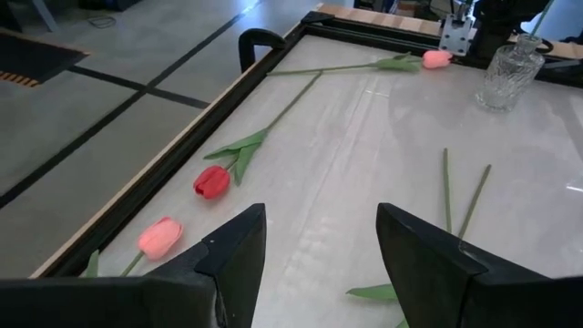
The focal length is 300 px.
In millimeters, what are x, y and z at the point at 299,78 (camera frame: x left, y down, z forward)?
(-9, -160, 538)

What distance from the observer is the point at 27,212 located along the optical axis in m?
1.331

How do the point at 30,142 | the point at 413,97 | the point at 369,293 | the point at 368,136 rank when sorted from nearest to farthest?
the point at 369,293 < the point at 368,136 < the point at 413,97 < the point at 30,142

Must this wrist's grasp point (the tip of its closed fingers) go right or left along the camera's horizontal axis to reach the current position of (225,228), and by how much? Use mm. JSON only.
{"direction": "left", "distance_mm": 30}

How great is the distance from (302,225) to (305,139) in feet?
0.466

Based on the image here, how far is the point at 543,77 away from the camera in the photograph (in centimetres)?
52.6

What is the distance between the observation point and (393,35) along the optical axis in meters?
0.629

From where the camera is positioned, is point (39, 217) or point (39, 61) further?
point (39, 61)

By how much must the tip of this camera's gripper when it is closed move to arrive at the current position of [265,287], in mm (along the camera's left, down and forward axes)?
(39, 100, 181)

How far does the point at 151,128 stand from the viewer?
5.550 ft

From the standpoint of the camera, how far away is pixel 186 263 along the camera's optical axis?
0.208ft

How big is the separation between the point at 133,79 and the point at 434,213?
2216mm

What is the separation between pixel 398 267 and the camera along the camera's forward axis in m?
0.088

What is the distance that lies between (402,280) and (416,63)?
572 millimetres

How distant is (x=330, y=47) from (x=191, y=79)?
164.6cm

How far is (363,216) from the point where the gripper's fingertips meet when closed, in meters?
0.249

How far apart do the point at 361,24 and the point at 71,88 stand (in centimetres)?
212.9

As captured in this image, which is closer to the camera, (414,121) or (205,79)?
(414,121)

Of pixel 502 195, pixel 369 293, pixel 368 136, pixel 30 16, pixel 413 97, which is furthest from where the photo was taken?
pixel 30 16

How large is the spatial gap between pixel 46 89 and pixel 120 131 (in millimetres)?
800

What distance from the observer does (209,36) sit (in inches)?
95.97

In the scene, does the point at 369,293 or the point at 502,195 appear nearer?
the point at 369,293

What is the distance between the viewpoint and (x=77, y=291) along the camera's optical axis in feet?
0.115

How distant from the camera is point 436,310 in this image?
6.9 centimetres

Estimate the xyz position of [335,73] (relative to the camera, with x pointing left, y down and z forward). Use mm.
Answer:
(-77, -174, 548)

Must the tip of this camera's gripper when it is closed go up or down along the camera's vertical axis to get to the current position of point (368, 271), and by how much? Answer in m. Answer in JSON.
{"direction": "down", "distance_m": 0.088}

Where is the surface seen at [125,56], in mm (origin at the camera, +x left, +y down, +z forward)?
(1303, -853, 2251)
